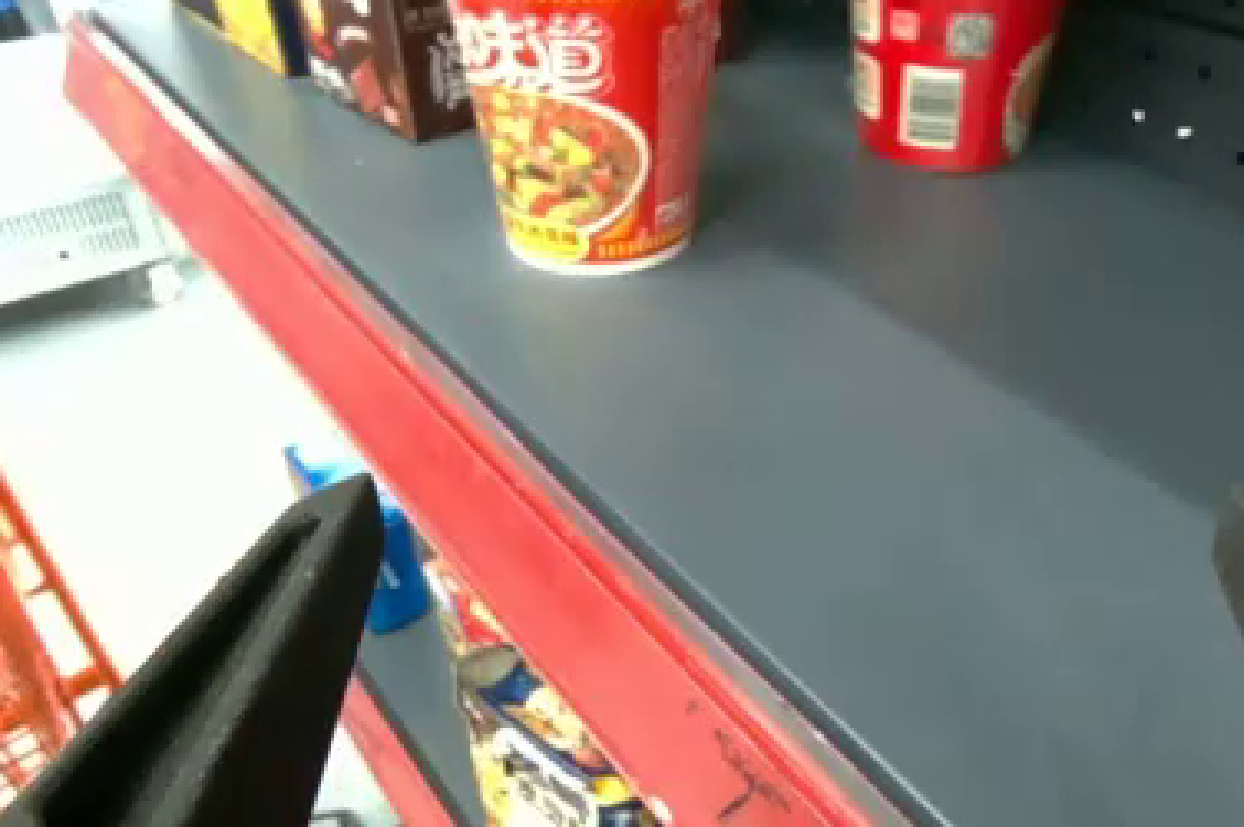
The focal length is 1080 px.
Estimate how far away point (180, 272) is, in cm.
190.7
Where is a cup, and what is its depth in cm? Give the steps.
Location: (957, 14)
Edges: (855, 62), (1047, 62)
Apparent size = 1047 - 855 = 192 px
True size ≈ 8.1 cm
Depth = focal length · true size / apparent size = 1080 · 8.1 / 192 = 45.6 cm
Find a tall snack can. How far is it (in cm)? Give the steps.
Location: (583, 24)
Edges: (478, 114), (703, 114)
Apparent size = 703 - 478 = 225 px
True size ≈ 7.7 cm
Depth = focal length · true size / apparent size = 1080 · 7.7 / 225 = 37.0 cm
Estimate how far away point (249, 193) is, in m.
0.44
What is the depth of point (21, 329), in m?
1.82
